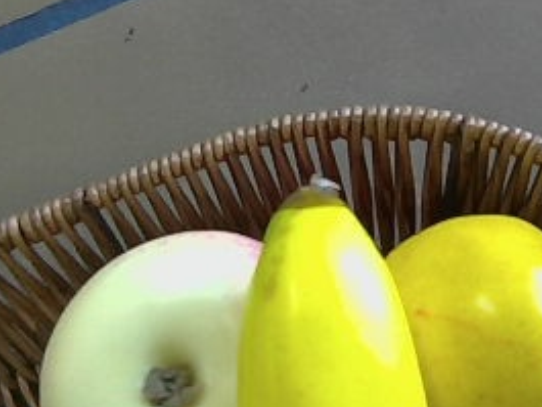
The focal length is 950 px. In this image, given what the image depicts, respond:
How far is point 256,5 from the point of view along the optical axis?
32.0cm

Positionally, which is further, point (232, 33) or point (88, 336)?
point (232, 33)

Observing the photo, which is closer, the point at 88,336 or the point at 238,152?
the point at 88,336

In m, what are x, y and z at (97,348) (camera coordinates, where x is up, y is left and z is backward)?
(-0.033, 0.040, -0.226)

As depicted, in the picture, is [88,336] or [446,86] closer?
[88,336]

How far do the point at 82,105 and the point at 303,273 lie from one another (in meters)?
0.16

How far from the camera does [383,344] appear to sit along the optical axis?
185 mm

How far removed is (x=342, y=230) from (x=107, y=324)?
6.5 centimetres

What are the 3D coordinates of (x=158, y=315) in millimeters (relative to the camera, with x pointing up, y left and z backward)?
(-26, 26, -224)

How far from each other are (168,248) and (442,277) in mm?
69

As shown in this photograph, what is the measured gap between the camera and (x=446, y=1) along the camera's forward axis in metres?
0.30

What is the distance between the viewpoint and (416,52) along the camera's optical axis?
0.994 feet

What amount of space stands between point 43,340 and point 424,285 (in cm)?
13.3

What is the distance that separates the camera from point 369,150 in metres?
0.27

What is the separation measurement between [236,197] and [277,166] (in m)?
0.02

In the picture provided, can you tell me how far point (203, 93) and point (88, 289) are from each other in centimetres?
10.3

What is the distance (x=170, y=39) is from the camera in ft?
1.07

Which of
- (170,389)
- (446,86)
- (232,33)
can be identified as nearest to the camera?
(170,389)

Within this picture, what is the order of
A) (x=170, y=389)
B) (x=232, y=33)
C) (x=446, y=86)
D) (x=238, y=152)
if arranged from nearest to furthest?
(x=170, y=389) < (x=238, y=152) < (x=446, y=86) < (x=232, y=33)

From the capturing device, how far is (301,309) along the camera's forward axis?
7.36 inches

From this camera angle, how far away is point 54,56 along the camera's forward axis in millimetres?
334

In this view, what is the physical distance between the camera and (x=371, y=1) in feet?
1.02

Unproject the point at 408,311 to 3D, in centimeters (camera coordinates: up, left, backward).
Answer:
(-2.4, -3.0, -21.0)
